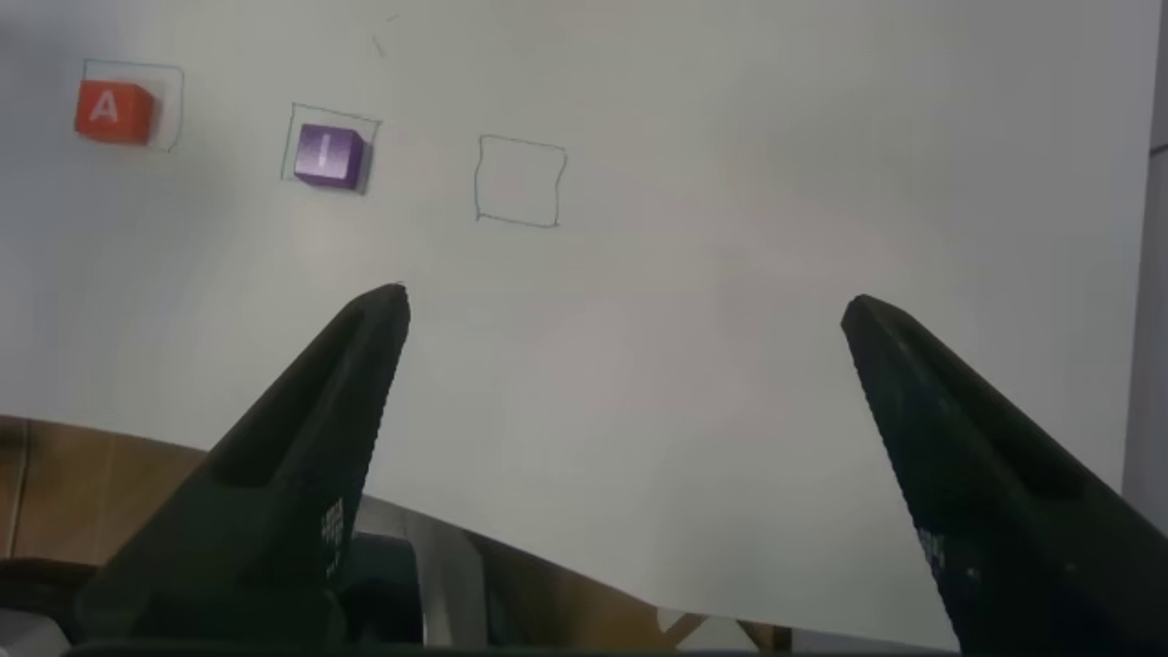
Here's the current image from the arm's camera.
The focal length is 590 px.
Query: Measure the width of the pen-drawn square seen at (521, 165) from the image. [inches] Just the number.
Result: 2
Query: What's the as-the-crow-flies distance from the block seen at (115, 103) to the pen-drawn square seen at (521, 165), in inches? Just the number.
Result: 9
Query: From this vantage point, how far off is the block seen at (115, 103), in inches? Just the number.
Result: 13
